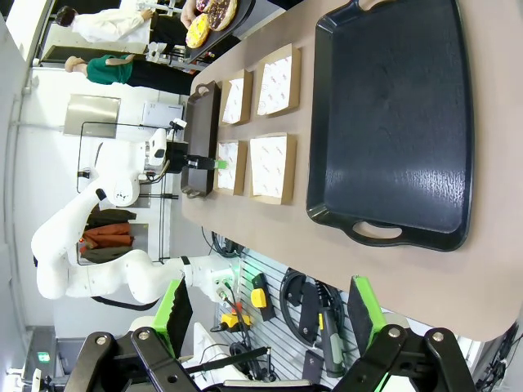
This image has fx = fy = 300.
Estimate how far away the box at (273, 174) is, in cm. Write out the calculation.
True span ≈ 15.0 cm
Endpoints: (273, 133), (273, 203)
Apparent span = 203 - 133 = 70 px
Depth = focal length * true span / apparent span = 300 * 15.0 / 70 = 64.3 cm
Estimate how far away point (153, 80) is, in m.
2.547
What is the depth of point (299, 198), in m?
0.579
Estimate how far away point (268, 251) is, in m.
0.665
